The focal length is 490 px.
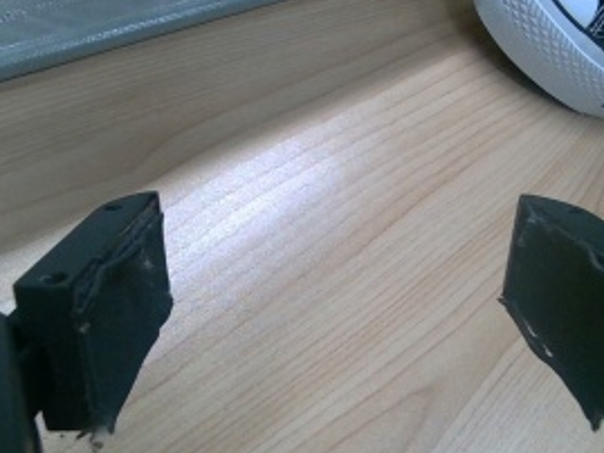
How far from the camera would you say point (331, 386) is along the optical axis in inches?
6.26

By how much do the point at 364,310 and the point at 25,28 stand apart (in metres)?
0.161

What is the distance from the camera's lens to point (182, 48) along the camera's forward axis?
202mm

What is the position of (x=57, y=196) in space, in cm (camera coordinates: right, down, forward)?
(-7.9, -1.0, 15.8)

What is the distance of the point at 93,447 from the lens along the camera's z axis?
13.0cm

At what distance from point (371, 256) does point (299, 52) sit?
102mm

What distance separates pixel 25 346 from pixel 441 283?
0.506 ft

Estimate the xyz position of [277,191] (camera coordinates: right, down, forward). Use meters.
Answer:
(-0.009, -0.013, 0.186)

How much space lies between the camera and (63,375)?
0.238ft

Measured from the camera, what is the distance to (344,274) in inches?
7.07

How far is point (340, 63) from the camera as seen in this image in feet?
0.749

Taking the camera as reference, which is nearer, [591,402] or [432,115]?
[591,402]

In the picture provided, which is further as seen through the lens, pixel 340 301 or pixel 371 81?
pixel 371 81

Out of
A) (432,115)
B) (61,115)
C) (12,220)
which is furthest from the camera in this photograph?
(432,115)

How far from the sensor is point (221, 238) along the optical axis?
6.70 inches

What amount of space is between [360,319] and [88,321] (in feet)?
0.380

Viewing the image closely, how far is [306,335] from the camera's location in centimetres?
16.5

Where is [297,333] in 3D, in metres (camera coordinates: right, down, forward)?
(-0.001, 0.036, 0.164)

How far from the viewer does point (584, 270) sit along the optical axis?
0.080m

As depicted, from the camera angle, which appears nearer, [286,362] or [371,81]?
[286,362]

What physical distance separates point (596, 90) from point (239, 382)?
0.235 meters

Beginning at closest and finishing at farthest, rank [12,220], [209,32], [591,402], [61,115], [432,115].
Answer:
[591,402]
[12,220]
[61,115]
[209,32]
[432,115]

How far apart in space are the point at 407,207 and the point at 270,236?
63mm
